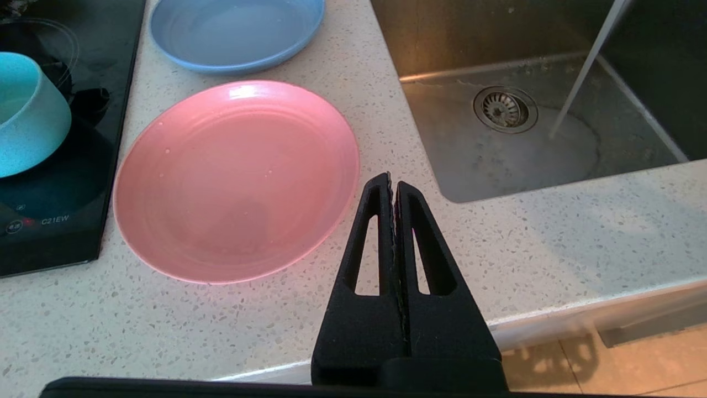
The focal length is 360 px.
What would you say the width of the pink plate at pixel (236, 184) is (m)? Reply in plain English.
Somewhere near 0.197 metres.
